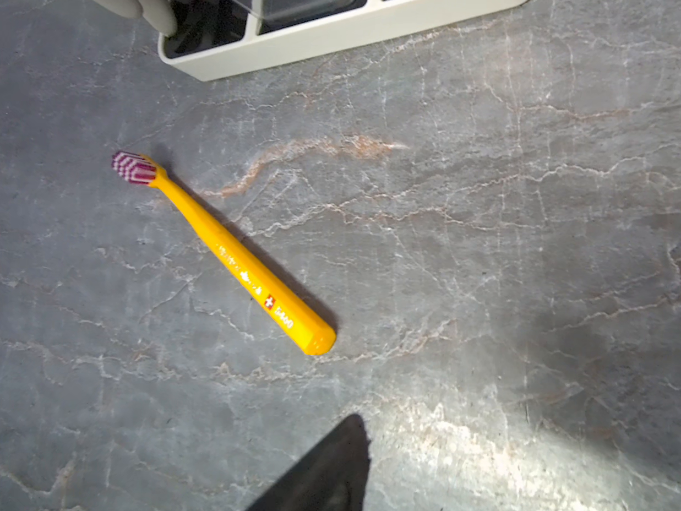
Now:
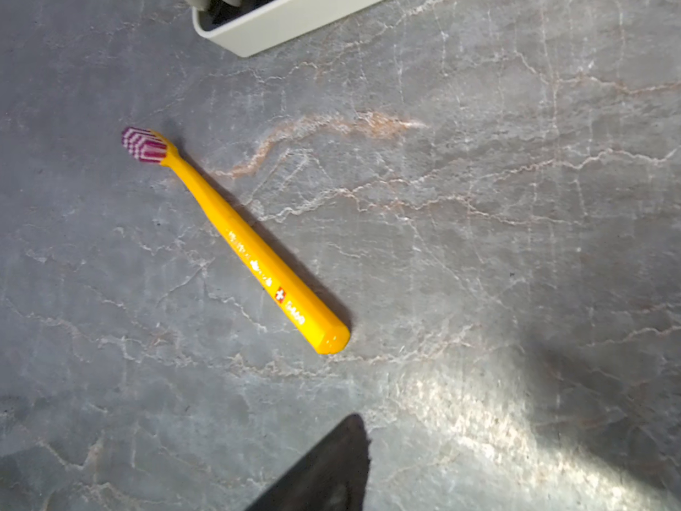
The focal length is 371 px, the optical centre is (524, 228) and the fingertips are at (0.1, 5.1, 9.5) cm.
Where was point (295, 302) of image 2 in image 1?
[284, 308]
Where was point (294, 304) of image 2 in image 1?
[283, 310]
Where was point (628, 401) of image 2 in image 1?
[584, 376]
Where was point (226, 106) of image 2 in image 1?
[217, 131]
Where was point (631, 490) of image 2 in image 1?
[588, 453]
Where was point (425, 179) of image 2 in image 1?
[406, 193]
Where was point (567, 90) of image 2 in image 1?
[528, 116]
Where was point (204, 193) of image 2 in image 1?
[194, 211]
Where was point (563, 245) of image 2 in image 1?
[527, 246]
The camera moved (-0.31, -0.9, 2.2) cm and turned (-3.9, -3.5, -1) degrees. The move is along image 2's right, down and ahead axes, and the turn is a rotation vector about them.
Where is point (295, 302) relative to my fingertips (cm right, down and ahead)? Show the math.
Same point in image 1: (284, 308)
Lens distortion: small
Without the rotation = (284, 308) rotated by (3.9, 3.5, 1) degrees = (316, 276)
Disparity in y = 276 - 302 = -26 px
Pixels from centre = 276 - 228 = 48 px
Depth = (focal length * move down - pixels from centre * move ahead) / disparity = (371 * (-0.9) - 48 * 2.2) / (-26) = (-333.9 - 105.6) / (-26) = -439.5 / (-26) = 16.9 cm
Right of the camera: about -10.5 cm
Down from the camera: about 3.2 cm
From the fingertips = (right, down, depth) - fingertips = (-10.5, 3.2, 16.9) - (0.1, 5.1, 9.5) = (-10.6, -1.9, 7.4) cm
Between the fingers? no
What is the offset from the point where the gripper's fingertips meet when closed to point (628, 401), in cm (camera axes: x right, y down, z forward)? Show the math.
Same point in image 1: (584, 376)
Lens distortion: small
Without the rotation = (584, 376) rotated by (3.9, 3.5, 1) degrees = (603, 350)
Disparity in y = 350 - 401 = -51 px
Pixels from centre = 350 - 228 = 122 px
Depth = (focal length * move down - pixels from centre * move ahead) / disparity = (371 * (-0.9) - 122 * 2.2) / (-51) = (-333.9 - 268.4) / (-51) = -602.3 / (-51) = 11.8 cm
Right of the camera: about 3.3 cm
Down from the camera: about 5.2 cm
From the fingertips = (right, down, depth) - fingertips = (3.3, 5.2, 11.8) - (0.1, 5.1, 9.5) = (3.2, 0.1, 2.3) cm
Between the fingers? no
